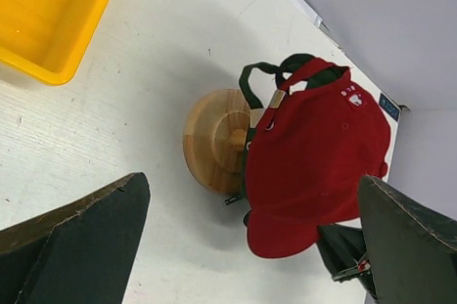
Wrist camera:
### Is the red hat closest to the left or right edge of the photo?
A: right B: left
A

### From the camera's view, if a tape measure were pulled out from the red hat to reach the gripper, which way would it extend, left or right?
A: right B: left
B

